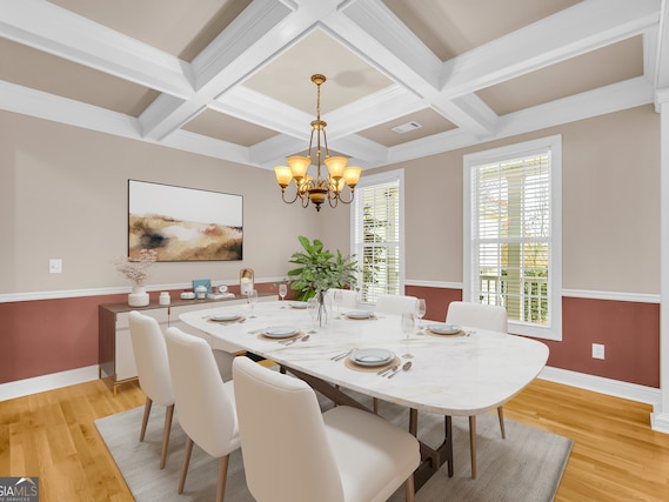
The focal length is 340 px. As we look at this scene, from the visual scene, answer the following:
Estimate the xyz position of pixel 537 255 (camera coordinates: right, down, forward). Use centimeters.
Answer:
(206, 5, 343)

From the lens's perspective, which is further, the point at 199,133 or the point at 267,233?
the point at 267,233

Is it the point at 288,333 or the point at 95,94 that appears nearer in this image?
the point at 288,333

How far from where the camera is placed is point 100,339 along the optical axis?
11.2 ft

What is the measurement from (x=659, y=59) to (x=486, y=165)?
1.73 meters

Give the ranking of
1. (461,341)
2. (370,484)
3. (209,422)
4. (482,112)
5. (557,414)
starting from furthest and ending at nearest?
1. (482,112)
2. (557,414)
3. (461,341)
4. (209,422)
5. (370,484)

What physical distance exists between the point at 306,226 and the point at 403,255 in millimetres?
1684

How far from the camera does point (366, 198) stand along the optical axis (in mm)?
5094

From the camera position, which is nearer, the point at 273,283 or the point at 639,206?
the point at 639,206

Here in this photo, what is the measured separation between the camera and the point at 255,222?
4749 millimetres

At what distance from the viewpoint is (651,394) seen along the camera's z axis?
9.17 ft

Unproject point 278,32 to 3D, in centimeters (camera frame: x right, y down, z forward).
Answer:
(-33, -127, 199)

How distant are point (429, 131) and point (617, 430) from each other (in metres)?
3.23

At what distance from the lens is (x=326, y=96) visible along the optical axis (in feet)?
10.2

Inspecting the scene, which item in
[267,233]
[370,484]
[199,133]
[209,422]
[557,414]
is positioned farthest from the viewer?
[267,233]

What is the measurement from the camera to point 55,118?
319 centimetres

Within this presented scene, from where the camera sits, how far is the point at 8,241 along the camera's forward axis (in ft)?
9.83

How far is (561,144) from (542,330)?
183cm

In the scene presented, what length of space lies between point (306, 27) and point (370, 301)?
370cm

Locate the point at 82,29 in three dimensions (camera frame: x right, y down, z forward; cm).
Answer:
(-155, -136, 213)

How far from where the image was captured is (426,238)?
4.31 meters

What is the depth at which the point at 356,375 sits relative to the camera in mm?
1431

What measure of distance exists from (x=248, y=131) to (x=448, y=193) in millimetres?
2463
